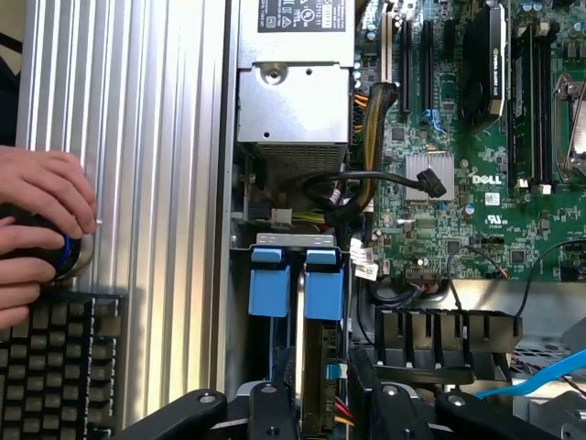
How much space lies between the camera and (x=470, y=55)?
1.022 feet

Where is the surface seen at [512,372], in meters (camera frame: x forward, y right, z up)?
(0.262, 0.162, -0.109)

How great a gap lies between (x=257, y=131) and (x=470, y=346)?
211 millimetres

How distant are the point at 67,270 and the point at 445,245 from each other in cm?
37.5

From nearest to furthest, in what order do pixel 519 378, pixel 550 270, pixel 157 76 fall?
1. pixel 519 378
2. pixel 550 270
3. pixel 157 76

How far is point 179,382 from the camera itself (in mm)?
368

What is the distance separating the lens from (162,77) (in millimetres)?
392

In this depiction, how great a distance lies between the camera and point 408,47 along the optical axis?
0.342 metres

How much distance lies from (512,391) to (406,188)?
0.183 metres

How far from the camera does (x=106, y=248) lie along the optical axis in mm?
382

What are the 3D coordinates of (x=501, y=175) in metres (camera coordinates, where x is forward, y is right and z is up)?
(0.338, 0.198, 0.046)

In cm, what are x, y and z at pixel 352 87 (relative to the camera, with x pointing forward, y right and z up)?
(22.0, 3.7, 8.4)

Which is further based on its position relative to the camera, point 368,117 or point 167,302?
point 167,302

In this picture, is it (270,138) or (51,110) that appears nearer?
(270,138)

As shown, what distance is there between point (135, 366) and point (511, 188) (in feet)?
1.348

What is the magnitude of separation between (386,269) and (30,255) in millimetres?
342

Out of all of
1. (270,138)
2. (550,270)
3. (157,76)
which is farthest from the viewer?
(157,76)

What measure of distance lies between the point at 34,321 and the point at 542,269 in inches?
19.13

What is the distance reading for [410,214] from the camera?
0.341m

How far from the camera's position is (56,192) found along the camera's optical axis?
1.143ft

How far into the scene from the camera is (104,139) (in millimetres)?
392

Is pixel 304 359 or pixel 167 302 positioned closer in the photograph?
pixel 304 359

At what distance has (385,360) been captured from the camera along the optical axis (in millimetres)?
258
